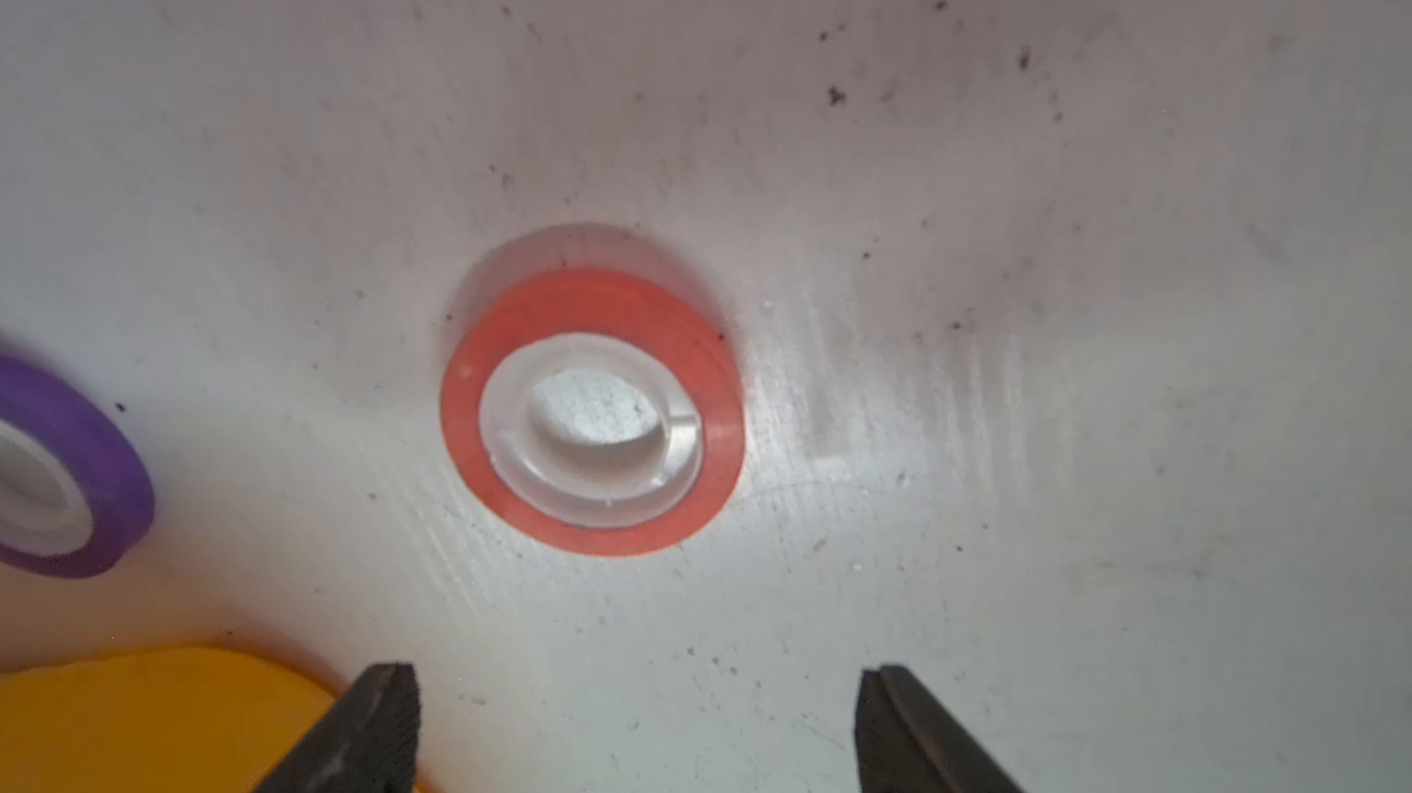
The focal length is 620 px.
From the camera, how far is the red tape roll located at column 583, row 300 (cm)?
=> About 10.3 cm
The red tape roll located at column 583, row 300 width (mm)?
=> About 55 mm
